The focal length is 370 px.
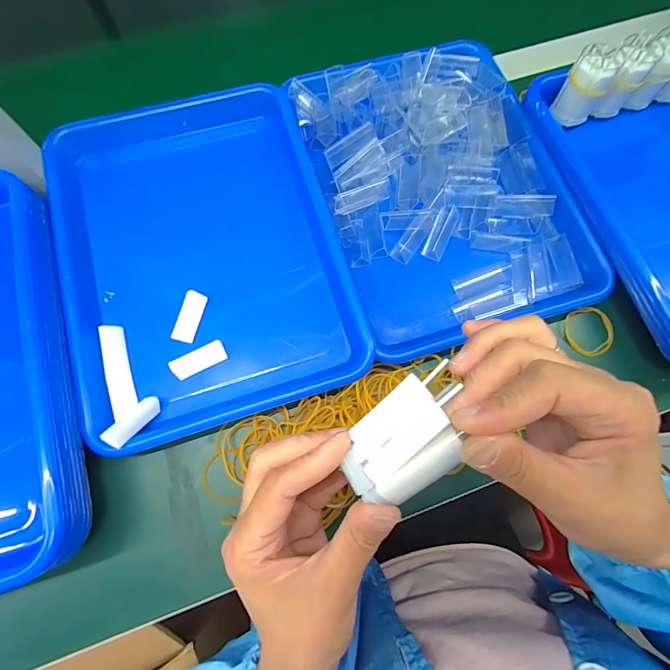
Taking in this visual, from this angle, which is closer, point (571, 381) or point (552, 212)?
point (571, 381)

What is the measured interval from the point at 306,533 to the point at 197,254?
0.968 ft

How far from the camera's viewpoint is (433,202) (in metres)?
0.37

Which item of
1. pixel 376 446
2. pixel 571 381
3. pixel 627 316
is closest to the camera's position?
pixel 571 381

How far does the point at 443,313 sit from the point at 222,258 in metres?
0.23

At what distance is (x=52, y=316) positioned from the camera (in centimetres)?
30.8

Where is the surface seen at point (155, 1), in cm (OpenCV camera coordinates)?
(-48.8, -90.7, 101.4)

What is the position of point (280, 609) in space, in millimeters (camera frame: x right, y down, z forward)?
(-26, 132, 178)

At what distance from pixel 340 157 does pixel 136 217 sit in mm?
226

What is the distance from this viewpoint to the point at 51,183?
0.36 metres

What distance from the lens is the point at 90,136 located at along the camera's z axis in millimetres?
373

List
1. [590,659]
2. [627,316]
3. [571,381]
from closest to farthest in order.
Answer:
[571,381] → [590,659] → [627,316]

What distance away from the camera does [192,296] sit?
0.34 m

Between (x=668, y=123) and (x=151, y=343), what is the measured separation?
62.3 cm

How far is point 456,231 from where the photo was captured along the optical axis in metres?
0.37

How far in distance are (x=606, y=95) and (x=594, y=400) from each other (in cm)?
39.6

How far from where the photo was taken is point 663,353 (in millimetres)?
330

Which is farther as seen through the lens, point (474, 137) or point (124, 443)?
point (474, 137)

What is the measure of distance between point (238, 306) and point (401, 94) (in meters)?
0.29

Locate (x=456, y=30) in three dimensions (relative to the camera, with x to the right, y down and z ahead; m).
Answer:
(0.551, -1.385, 1.694)

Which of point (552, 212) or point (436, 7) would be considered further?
point (436, 7)

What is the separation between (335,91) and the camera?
398mm

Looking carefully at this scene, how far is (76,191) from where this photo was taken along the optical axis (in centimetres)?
37.7
